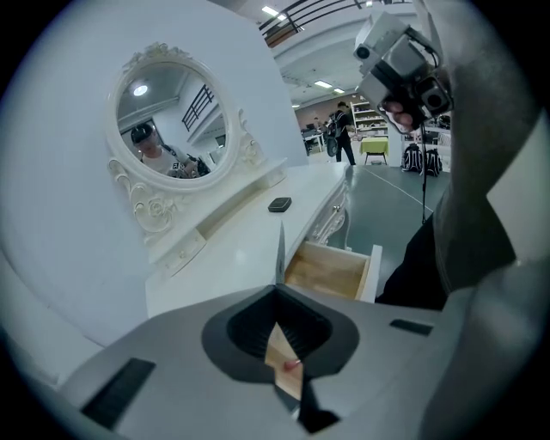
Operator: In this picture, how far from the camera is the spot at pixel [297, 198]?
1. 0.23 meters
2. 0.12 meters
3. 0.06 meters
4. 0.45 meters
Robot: 4
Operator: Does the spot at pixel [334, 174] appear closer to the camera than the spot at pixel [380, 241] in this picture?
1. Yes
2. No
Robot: 1
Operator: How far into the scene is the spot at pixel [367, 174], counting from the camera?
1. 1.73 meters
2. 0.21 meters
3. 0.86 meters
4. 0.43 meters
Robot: 1
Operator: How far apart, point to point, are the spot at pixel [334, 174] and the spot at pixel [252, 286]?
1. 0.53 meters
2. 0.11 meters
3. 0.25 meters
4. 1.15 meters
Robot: 1
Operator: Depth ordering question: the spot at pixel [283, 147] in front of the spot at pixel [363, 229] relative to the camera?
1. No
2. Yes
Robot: 2
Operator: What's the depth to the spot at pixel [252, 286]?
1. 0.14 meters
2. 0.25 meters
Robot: 2
